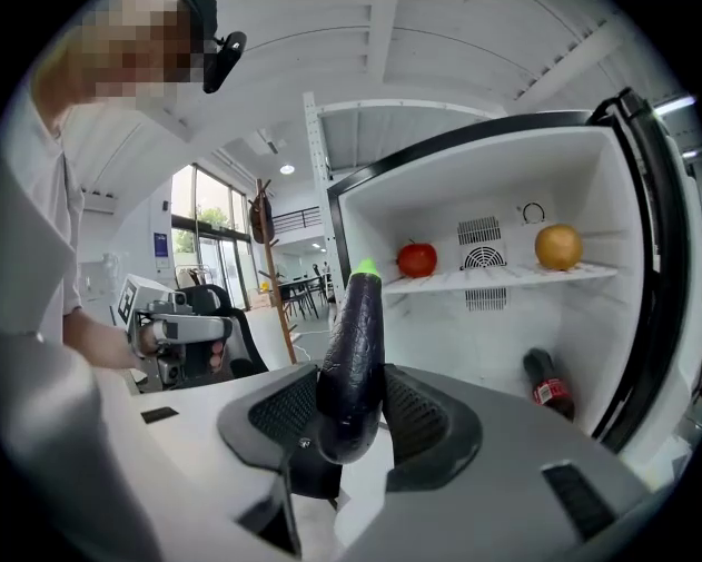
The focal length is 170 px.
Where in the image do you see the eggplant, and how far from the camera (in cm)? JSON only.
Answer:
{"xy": [355, 342], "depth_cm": 10.7}

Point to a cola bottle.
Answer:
(547, 382)

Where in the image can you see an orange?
(559, 247)

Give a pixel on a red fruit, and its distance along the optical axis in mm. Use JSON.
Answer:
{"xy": [416, 258], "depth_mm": 321}

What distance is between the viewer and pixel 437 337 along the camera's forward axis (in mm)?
376

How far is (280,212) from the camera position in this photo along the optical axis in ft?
19.042

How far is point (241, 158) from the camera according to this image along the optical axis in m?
3.538

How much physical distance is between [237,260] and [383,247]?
18.136 feet

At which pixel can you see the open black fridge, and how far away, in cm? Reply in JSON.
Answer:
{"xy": [495, 329], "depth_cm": 29.5}

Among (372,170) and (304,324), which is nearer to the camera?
(372,170)

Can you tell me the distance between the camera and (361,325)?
4.41 inches

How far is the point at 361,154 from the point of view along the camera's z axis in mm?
948

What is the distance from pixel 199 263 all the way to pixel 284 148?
11.952 ft

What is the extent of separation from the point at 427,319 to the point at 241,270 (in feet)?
18.471

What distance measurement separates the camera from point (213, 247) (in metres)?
3.619

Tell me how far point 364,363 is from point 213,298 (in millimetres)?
834

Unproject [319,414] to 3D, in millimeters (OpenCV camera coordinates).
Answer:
(-21, 88, 93)

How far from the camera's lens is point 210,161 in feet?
10.023

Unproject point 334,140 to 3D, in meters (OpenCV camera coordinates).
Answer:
(-0.092, -0.784, 0.778)

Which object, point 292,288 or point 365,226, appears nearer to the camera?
point 365,226

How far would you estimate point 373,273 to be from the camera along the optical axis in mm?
135

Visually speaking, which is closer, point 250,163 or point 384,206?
point 384,206
